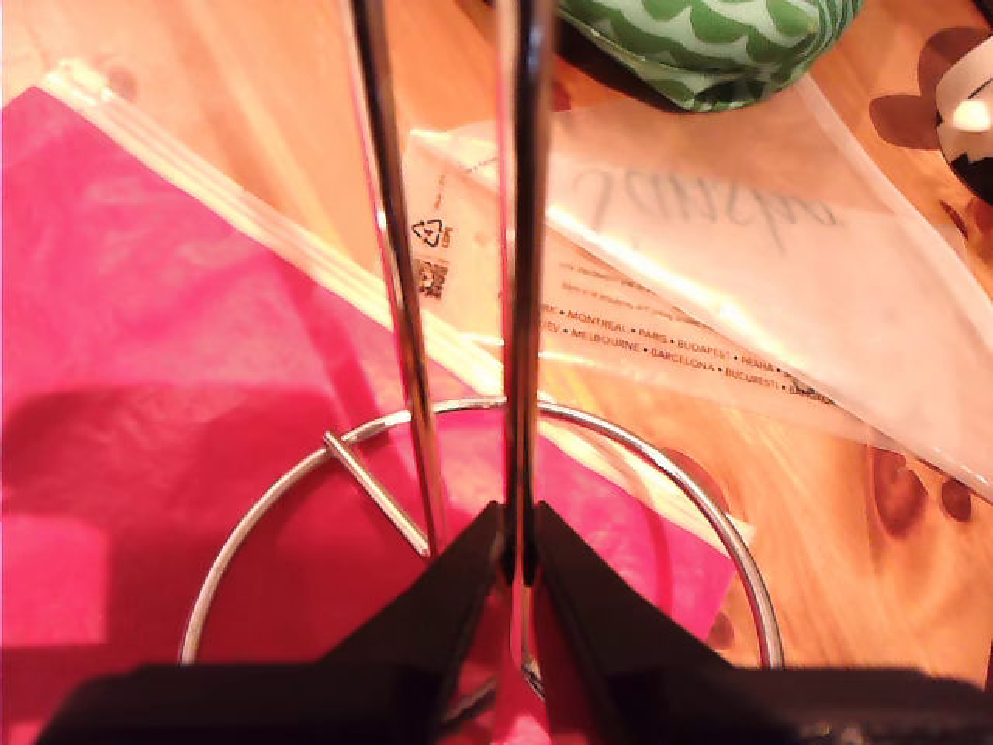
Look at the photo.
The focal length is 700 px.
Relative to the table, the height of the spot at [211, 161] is 0mm.
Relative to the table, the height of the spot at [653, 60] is 24mm.
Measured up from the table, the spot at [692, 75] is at 23mm.
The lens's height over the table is 205mm.
